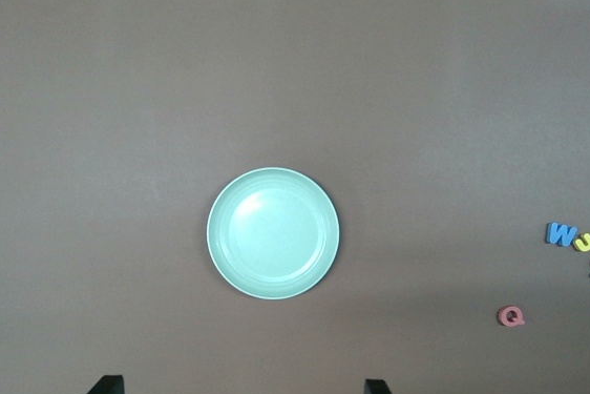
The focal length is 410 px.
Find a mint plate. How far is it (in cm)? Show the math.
Pixel: (274, 232)
Edges: (206, 233), (339, 233)
Apparent size = 339 − 206 = 133 px
Real size ≈ 20.1 cm
Distance from the camera = focal length × real size ÷ apparent size = 410 × 20.1 ÷ 133 = 62.0 cm
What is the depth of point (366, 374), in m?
0.65
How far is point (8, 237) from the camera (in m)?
0.66
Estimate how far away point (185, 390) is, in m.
0.67
